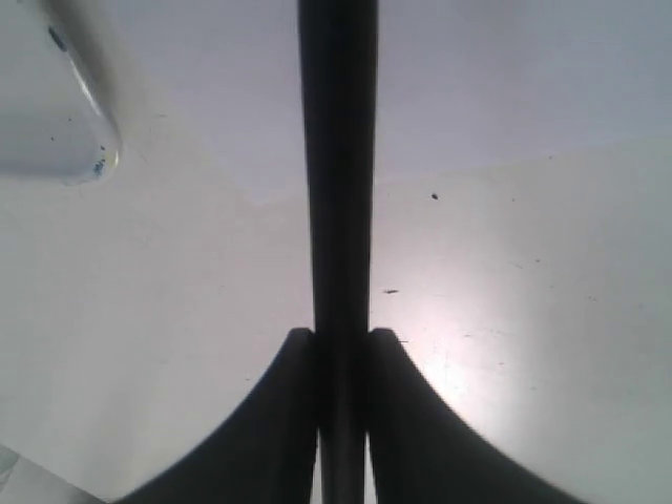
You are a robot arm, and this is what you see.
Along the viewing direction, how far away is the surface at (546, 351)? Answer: The depth is 8.5 in.
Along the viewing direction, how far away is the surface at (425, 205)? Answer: The depth is 6.6 in.
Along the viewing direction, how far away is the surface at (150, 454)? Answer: The depth is 20.3 in.
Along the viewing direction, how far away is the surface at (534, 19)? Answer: The depth is 4.5 in.
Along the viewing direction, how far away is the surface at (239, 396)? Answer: The depth is 13.3 in.
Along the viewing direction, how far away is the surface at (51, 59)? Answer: The depth is 5.9 in.
